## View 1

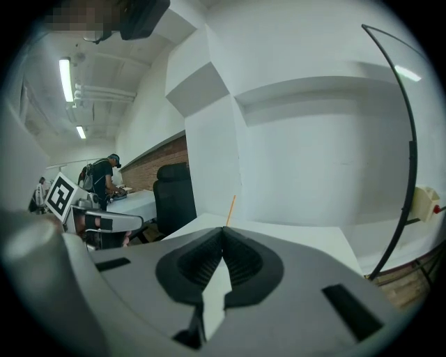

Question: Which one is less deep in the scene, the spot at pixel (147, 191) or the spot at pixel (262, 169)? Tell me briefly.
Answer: The spot at pixel (262, 169), it seems.

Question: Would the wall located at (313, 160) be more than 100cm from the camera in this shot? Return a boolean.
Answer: false

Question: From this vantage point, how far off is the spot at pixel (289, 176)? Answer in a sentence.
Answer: It's about 55.9cm away.

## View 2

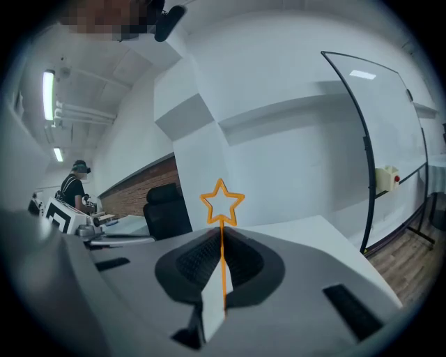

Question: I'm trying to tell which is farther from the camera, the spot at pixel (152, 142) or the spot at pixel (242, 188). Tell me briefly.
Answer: Looks like the spot at pixel (152, 142).

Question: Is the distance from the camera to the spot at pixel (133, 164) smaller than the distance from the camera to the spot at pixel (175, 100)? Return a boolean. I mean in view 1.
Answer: false

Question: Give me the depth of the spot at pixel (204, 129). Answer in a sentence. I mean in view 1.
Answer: Its depth is about 62.2cm.

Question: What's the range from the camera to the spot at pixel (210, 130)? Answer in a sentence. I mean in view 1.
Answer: I'd estimate 59.8cm.

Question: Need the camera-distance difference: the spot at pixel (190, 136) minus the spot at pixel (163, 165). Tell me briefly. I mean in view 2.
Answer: Just about -36.2cm.

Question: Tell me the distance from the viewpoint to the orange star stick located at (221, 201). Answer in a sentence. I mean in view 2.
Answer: I'd say 66.6cm.

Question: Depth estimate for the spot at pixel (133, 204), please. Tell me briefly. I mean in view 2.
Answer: Somewhere near 144.6cm.

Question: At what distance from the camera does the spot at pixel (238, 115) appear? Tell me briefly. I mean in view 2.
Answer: Approximately 61.5cm.

